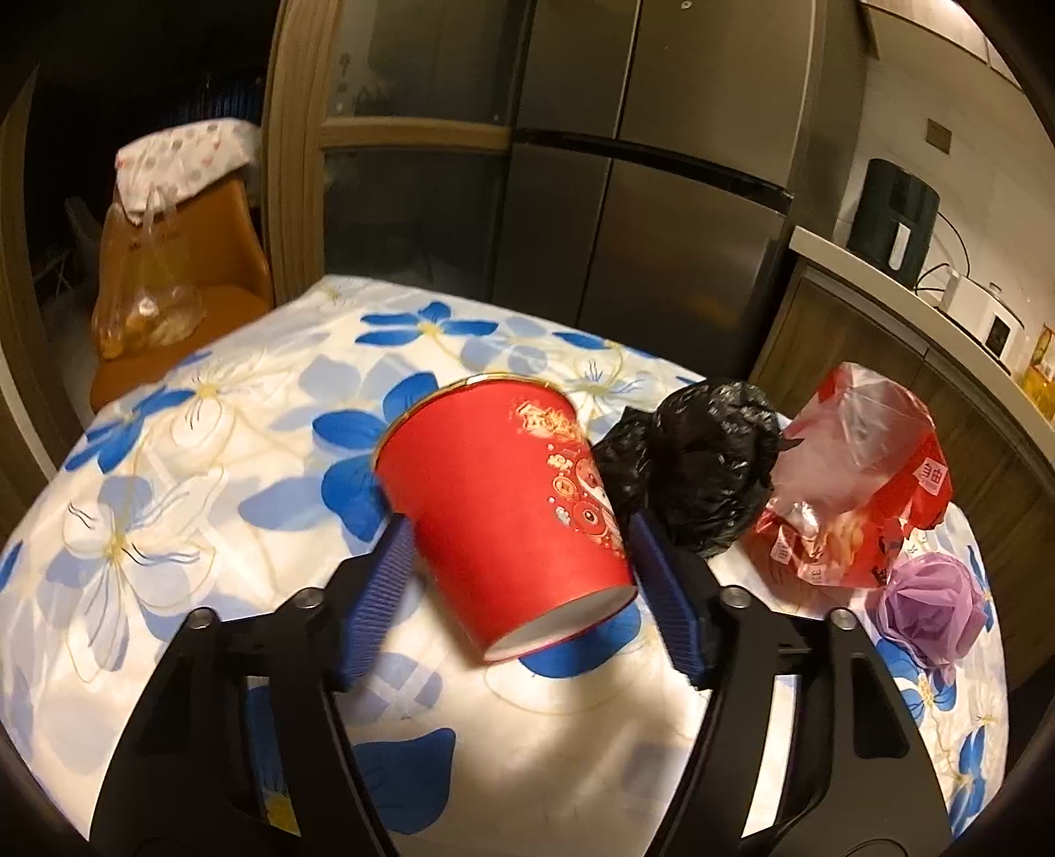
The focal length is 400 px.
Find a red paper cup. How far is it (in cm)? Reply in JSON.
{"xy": [488, 465], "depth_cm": 10.9}
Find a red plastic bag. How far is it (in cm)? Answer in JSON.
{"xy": [866, 477], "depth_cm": 11.9}
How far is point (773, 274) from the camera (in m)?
0.591
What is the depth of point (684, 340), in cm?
72.4
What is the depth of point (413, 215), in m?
0.928
